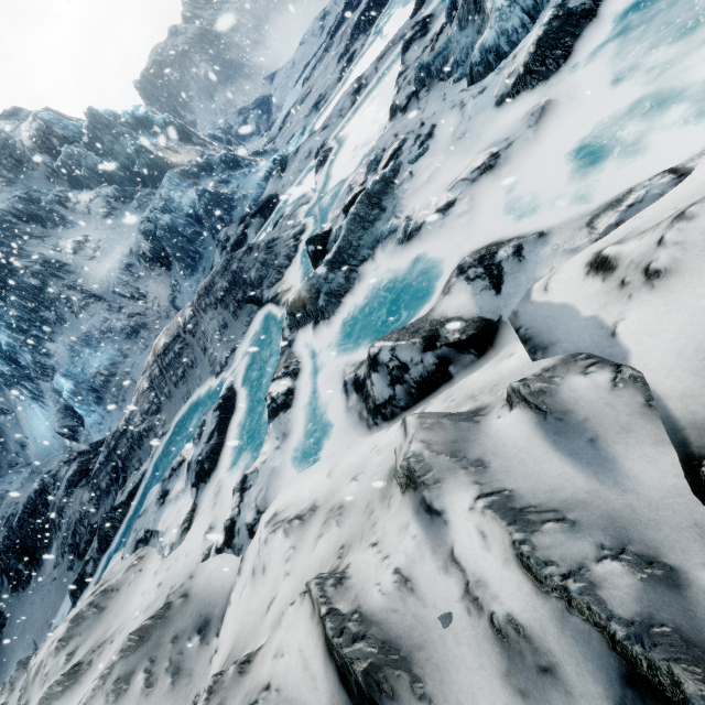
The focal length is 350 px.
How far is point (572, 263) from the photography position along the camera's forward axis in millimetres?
3350

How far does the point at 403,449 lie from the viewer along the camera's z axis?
9.14 ft

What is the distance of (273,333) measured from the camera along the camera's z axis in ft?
32.0

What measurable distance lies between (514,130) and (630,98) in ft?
4.55

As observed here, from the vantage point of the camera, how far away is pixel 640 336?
236 centimetres

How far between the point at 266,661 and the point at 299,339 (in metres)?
5.63

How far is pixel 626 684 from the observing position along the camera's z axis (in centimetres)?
139

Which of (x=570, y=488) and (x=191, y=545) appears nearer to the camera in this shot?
(x=570, y=488)

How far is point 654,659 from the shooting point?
4.15ft

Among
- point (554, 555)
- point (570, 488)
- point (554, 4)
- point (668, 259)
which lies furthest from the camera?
point (554, 4)

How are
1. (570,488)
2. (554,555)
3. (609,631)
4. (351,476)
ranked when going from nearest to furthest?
(609,631)
(554,555)
(570,488)
(351,476)

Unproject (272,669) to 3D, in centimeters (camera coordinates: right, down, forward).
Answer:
(-59, 234, 260)

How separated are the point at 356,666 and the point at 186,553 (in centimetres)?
563

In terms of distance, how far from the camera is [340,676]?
7.08ft

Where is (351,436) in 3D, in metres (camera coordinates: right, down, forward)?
(-0.01, 1.16, 4.86)

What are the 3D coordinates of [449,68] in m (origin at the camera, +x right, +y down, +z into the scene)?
(2.14, -6.22, 7.73)

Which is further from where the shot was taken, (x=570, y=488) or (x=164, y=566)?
(x=164, y=566)

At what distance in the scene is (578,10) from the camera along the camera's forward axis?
16.9ft

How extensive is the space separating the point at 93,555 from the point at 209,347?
294 inches

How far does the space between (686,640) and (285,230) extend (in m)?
13.0

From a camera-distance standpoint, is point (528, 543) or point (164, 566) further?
point (164, 566)

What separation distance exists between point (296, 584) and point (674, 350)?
3492 mm

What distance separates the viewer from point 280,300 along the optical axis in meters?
9.60
